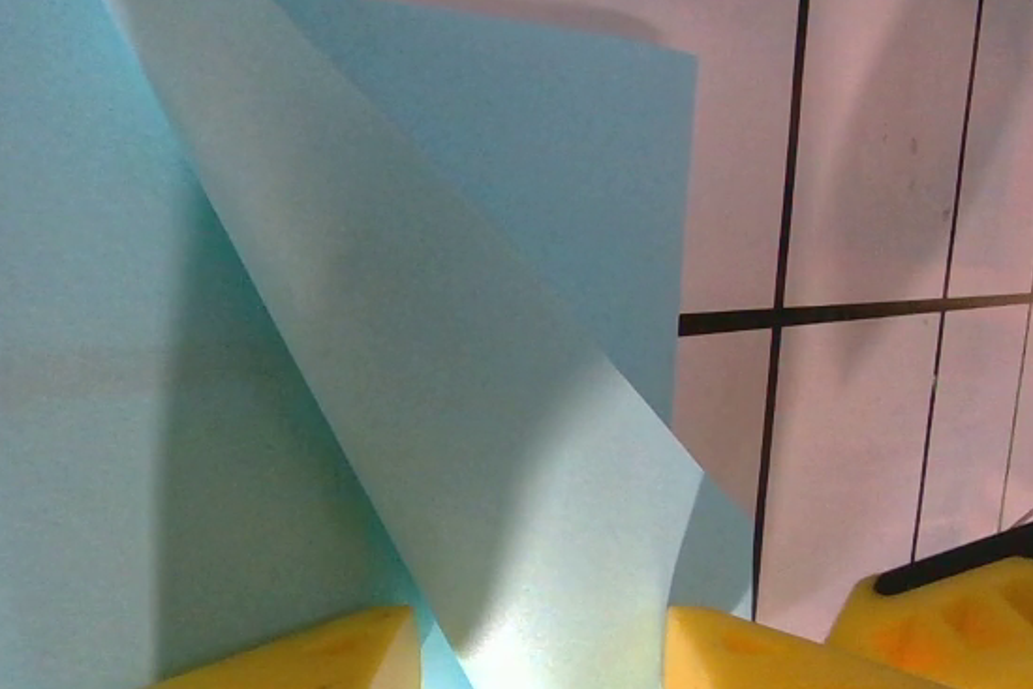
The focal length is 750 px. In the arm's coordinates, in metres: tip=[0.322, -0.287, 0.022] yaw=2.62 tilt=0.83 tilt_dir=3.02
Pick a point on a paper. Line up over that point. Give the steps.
Paper: at (581, 496)
Going straight down, the gripper lands at: (537, 640)
Offset right in the picture ≈ 0.003 m
Offset up in the picture ≈ 0.019 m
Picture right, in the arm's axes = (cos(yaw), sin(yaw)) = (cos(2.62), sin(2.62)) = (-0.867, 0.498)
Picture up, in the arm's axes = (-sin(yaw), cos(yaw)) = (-0.498, -0.867)
Move = offset right · picture right + offset up · picture up = 0.003 · (-0.867, 0.498) + 0.019 · (-0.498, -0.867) = (-0.012, -0.015) m
New position = tip + move = (0.322, -0.287) + (-0.012, -0.015) = (0.310, -0.302) m
Length of the move = √((-0.012)² + (-0.015)²) = 0.019 m
Lined up already (within 0.02 m)? 0.019 < 0.02, so yes
